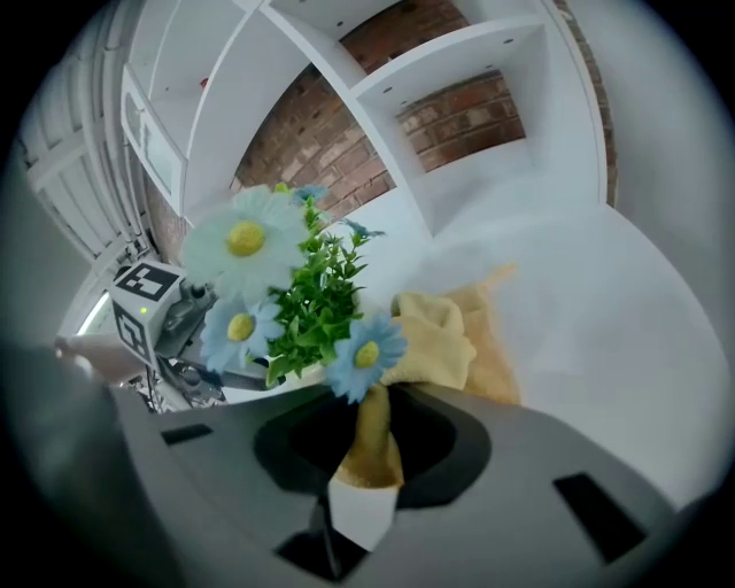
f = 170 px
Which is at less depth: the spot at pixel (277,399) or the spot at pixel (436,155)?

the spot at pixel (277,399)

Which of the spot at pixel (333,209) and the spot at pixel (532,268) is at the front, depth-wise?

the spot at pixel (532,268)

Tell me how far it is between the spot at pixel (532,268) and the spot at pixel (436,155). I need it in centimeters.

43.2 cm

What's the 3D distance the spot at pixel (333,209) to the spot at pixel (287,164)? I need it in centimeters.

24.9 cm

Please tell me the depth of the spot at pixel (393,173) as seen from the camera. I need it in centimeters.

21.6 cm

